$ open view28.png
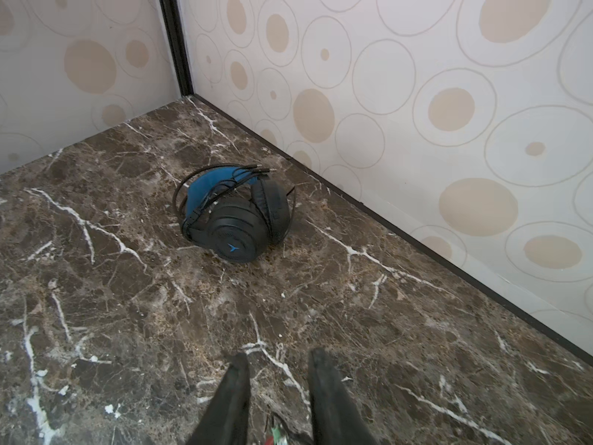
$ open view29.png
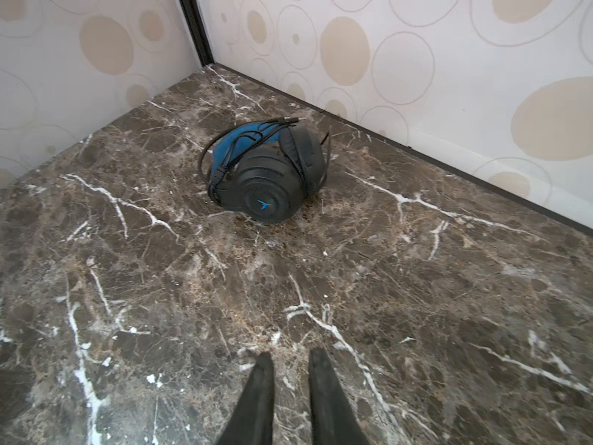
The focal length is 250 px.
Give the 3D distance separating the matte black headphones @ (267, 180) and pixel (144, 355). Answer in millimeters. 247mm
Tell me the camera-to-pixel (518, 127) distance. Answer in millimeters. 355mm
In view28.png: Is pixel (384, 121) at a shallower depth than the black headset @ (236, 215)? no
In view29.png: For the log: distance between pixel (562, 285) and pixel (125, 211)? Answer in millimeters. 627mm
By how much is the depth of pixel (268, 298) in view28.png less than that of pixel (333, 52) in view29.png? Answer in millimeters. 71mm
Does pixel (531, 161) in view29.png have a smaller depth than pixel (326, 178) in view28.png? yes
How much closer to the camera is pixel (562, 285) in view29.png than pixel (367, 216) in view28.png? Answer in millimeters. 206mm
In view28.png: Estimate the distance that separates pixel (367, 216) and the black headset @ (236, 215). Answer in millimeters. 281mm
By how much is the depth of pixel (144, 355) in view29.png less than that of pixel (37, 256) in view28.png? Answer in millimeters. 77mm
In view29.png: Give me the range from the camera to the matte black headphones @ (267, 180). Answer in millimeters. 312mm
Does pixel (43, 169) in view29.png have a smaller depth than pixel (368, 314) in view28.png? no
